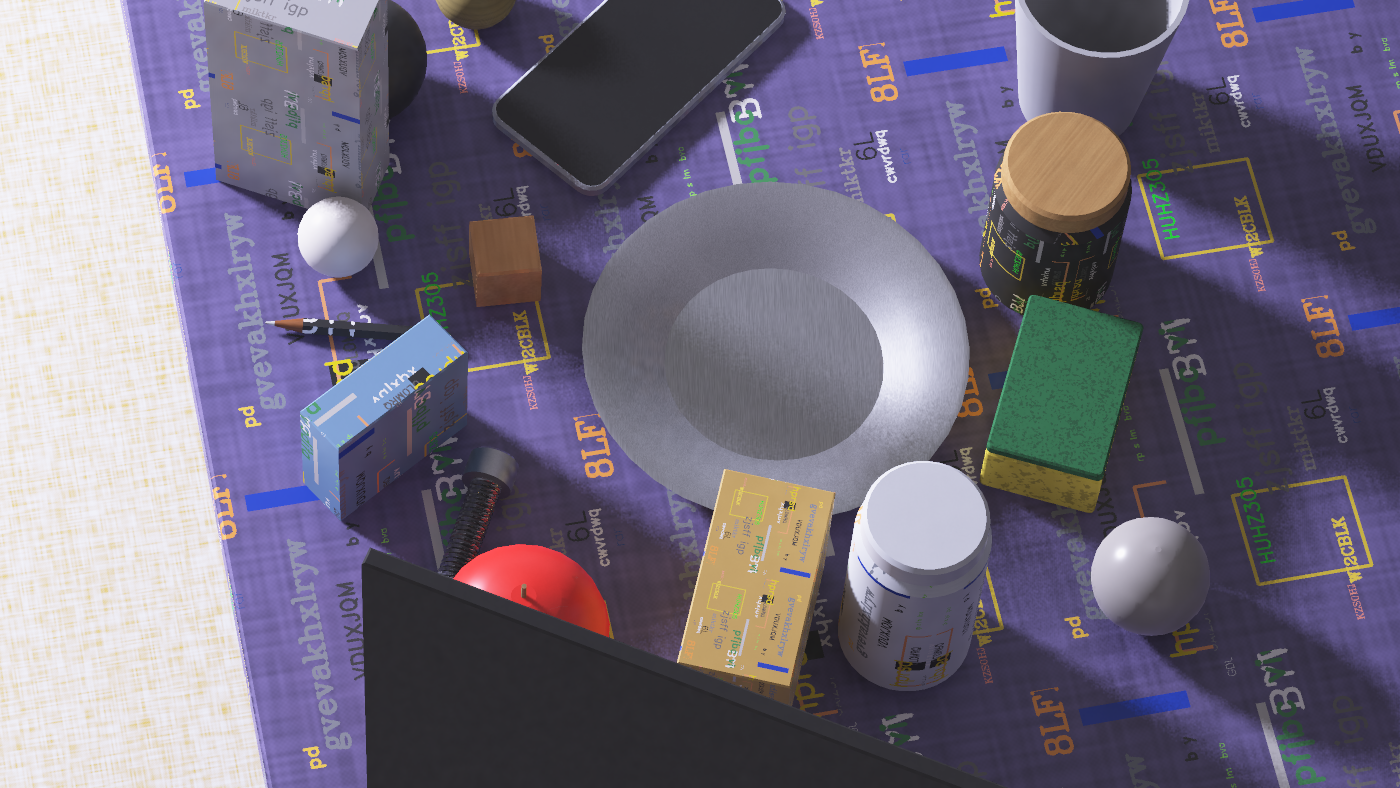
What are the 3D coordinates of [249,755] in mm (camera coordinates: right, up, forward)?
(-283, -227, 3105)

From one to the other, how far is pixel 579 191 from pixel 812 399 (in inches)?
6.46

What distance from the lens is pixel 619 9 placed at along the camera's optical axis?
2527mm

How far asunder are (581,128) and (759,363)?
158 millimetres

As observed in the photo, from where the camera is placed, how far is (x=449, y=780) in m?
1.997

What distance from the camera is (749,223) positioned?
2464 millimetres

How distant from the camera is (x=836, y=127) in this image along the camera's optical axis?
2509mm

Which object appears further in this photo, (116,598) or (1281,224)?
(116,598)

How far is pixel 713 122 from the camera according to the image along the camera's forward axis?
250.7 cm

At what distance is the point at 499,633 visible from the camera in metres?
1.862

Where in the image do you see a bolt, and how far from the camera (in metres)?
(478,505), 2.374 metres

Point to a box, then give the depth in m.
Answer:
(758, 584), 2.295 m

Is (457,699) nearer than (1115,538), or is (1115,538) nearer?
(457,699)

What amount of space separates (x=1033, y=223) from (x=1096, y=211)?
32 mm

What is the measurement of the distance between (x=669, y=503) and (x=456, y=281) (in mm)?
161

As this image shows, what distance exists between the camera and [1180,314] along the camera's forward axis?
2466 millimetres

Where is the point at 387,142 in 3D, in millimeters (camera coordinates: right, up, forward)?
(-155, 125, 2464)

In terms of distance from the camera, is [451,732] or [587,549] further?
[587,549]

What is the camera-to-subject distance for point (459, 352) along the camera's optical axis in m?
2.352
